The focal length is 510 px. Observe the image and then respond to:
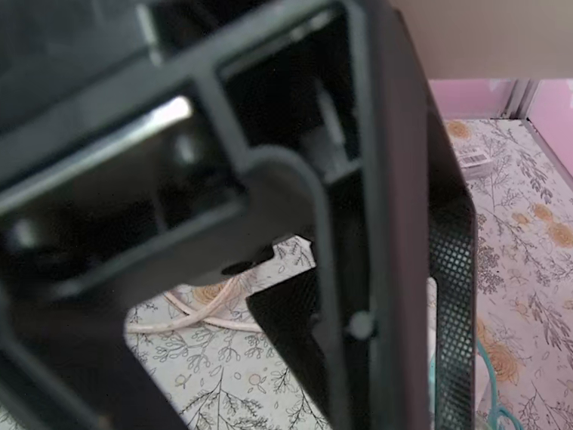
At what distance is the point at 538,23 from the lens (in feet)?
0.284

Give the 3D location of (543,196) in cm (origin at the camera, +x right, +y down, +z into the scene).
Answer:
(33.7, -2.7, 61.9)

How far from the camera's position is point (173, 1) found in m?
0.063

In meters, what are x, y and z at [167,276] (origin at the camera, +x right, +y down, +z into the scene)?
(-0.015, 0.008, 0.074)

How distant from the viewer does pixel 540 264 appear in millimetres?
529

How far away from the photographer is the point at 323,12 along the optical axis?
54 mm

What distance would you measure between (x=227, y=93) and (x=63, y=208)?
0.023 meters

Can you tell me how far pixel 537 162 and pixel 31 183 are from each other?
0.718 metres

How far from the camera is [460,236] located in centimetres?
12.0

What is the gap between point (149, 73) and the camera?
0.060 m

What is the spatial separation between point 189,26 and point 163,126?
0.038 ft

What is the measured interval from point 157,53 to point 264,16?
0.040 feet

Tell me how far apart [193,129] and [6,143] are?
0.020 meters

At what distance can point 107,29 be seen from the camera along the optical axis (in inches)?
2.53

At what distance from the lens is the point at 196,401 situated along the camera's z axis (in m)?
0.409

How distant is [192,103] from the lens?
5.9 cm

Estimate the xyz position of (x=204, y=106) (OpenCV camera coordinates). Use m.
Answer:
(-0.008, -0.010, 0.059)
